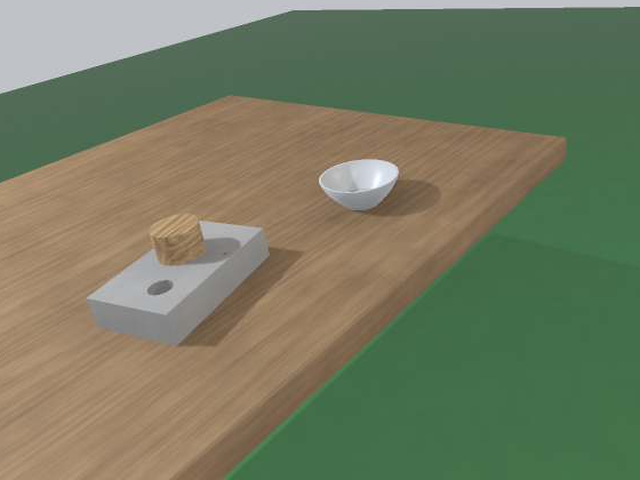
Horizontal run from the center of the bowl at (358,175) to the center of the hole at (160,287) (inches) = 8.9 inches
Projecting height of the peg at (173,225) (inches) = 1.0 inches
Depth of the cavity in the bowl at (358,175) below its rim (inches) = 1.0 inches
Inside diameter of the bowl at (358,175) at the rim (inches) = 3.0 inches
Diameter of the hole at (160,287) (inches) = 0.8 inches
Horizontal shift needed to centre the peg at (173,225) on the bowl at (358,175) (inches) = 7.5 inches
